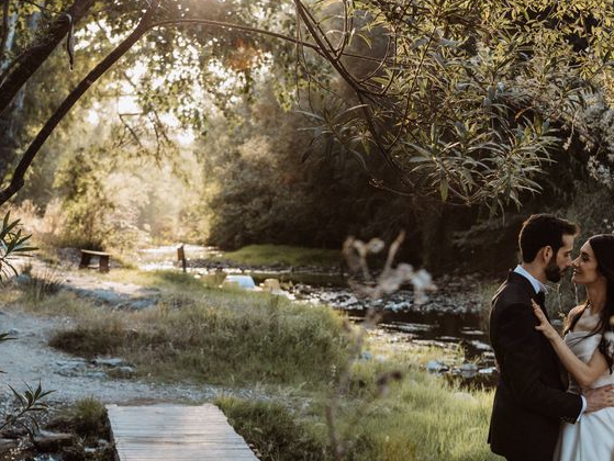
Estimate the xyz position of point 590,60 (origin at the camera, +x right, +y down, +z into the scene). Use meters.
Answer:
(1.66, -0.99, 4.48)

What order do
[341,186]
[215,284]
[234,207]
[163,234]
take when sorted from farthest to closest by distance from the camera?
[163,234] > [234,207] > [341,186] > [215,284]

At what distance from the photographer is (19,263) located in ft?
54.1

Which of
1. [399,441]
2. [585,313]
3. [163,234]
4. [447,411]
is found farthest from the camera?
[163,234]

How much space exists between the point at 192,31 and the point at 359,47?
597 inches

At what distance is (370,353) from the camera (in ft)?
39.7

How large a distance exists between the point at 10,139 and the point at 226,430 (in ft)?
30.3

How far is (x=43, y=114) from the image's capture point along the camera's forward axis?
18.7 metres

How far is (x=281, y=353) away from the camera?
10688 millimetres

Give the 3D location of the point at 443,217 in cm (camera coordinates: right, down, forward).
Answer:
(492, -46, 2779)

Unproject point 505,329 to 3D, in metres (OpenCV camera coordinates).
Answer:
(0.92, 0.46, 3.57)

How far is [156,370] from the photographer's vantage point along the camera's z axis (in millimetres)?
9630

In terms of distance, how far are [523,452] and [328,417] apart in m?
2.82

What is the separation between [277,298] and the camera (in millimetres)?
13925

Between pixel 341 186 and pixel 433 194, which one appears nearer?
pixel 433 194

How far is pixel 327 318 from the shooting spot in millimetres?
13363

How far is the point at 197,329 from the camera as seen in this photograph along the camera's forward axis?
11.1m

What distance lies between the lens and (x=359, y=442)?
290 inches

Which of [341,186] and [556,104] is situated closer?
[556,104]

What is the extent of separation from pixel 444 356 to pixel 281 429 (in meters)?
5.80

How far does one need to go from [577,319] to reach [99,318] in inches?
345

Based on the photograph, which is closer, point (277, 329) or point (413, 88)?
point (413, 88)

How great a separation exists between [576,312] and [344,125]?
1.60 m
